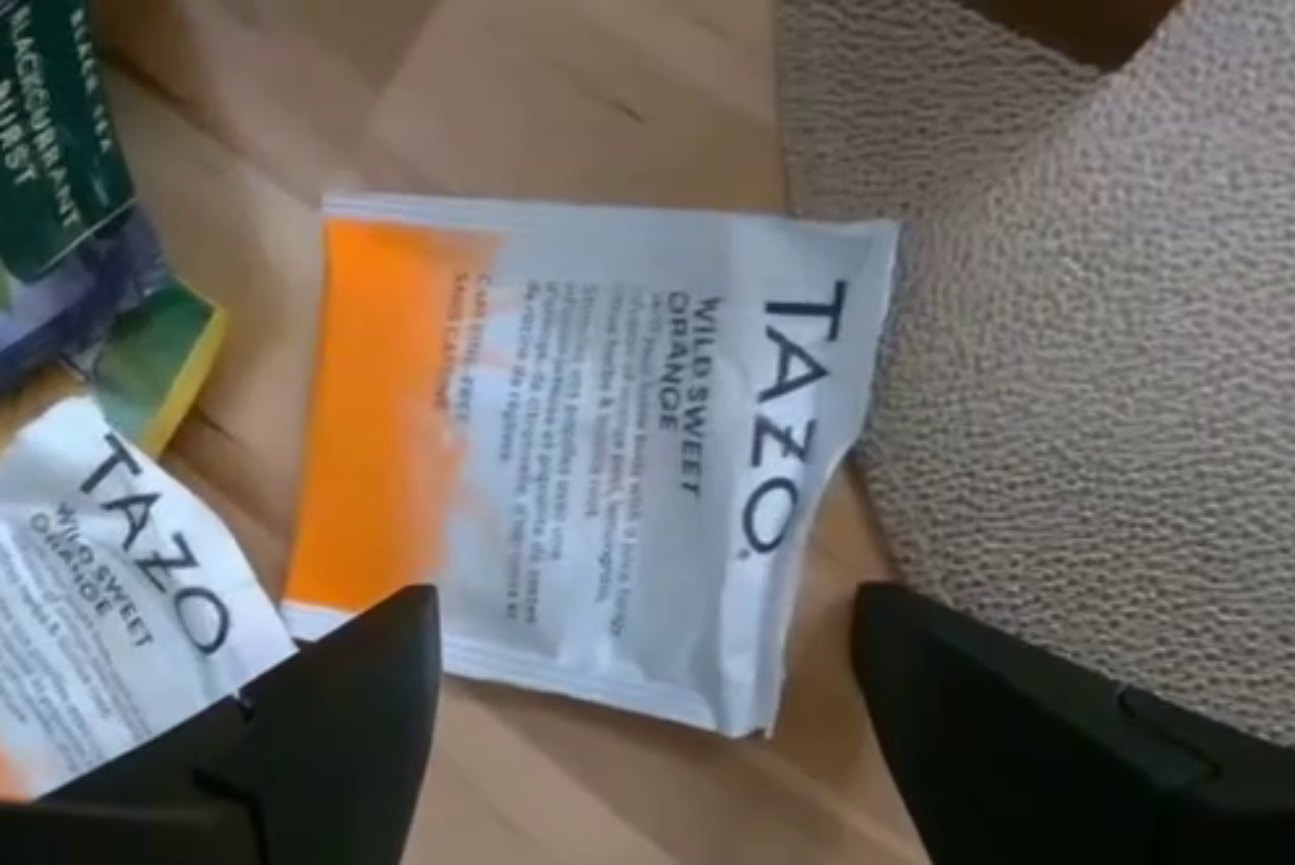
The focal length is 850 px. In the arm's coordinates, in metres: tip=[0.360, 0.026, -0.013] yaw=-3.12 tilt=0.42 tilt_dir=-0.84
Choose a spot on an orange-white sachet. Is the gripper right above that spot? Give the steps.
Orange-white sachet: at (567, 450)
Spot straight below the gripper: (666, 618)
Error right in the image: about -0.012 m
Error up in the image: about 0.022 m
Image right, in the arm's axes = (cos(yaw), sin(yaw)) = (cos(-3.12), sin(-3.12)) = (-1.000, -0.022)
Image up, in the arm's axes = (-sin(yaw), cos(yaw)) = (0.022, -1.000)
Move = error right * image right + error up * image up = -0.012 * (-1.000, -0.022) + 0.022 * (0.022, -1.000) = (0.012, -0.022) m
Goal = tip + move = (0.360, 0.026) + (0.012, -0.022) = (0.372, 0.004) m
Length of the move = sqrt(0.012^2 + (-0.022)^2) = 0.025 m
Lined up (within 0.02 m)? 0.025 >= 0.02, so no
